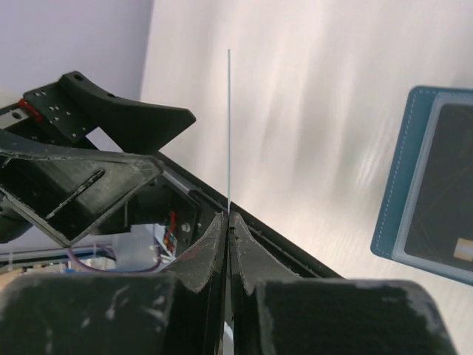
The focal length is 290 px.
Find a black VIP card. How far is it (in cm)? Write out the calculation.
Pixel: (440, 229)
Endpoints: (438, 120), (438, 262)
Apparent size = 262 - 120 = 142 px
Physical size ≈ 7.8 cm
Depth = focal length · physical size / apparent size = 290 · 7.8 / 142 = 15.9 cm
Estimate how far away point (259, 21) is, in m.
0.33
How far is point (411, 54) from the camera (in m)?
0.20
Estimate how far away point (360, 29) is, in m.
0.23
